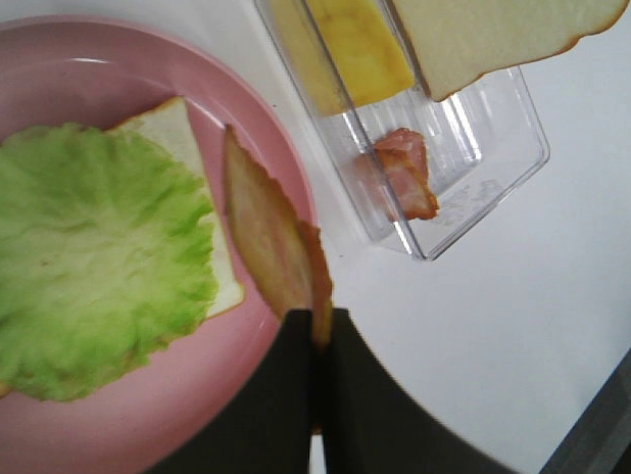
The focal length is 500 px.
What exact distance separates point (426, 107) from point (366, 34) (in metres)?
0.131

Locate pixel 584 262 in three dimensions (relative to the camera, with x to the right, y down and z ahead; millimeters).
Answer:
(234, 21, 445)

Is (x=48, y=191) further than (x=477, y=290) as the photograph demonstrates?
No

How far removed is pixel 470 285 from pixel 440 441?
32.4 cm

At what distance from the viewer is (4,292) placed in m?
0.207

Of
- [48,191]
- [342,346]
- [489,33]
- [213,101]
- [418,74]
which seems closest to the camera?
[342,346]

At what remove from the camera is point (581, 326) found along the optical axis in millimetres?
446

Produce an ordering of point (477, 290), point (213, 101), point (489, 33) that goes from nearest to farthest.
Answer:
point (213, 101)
point (489, 33)
point (477, 290)

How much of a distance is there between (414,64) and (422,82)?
1.3cm

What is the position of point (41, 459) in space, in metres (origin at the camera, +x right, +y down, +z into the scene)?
(-0.121, 0.098, 0.229)

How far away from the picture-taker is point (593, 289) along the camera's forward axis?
0.453 metres

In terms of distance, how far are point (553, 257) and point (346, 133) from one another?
24.5 cm

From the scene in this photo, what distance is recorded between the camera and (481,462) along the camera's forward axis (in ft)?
0.208

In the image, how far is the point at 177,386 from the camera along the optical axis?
0.263m

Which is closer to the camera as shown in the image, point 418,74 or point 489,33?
point 489,33

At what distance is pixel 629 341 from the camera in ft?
1.587

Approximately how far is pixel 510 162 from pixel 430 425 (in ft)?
1.041

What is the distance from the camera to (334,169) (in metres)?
0.314

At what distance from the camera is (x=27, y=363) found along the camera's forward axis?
0.213 metres

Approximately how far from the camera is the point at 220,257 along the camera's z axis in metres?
0.253

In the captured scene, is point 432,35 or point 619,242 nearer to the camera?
point 432,35

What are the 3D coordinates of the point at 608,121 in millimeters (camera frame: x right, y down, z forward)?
(263, -105, 455)

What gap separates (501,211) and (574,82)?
0.141 metres
